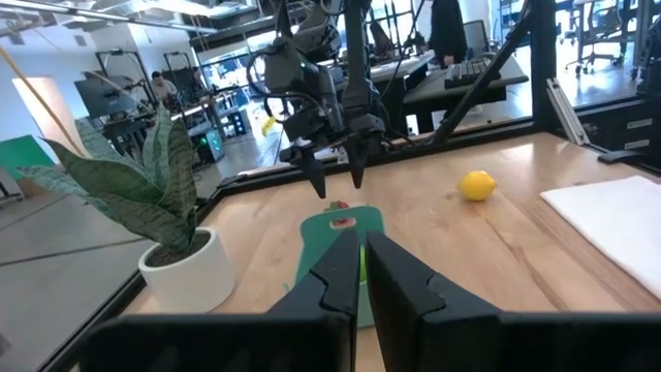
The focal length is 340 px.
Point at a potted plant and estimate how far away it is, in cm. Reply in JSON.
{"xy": [140, 191], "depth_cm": 33.3}
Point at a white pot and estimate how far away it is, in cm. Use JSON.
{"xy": [191, 284], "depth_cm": 37.0}
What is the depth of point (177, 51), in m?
4.533
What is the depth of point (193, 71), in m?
4.549
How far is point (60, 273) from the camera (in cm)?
254.6
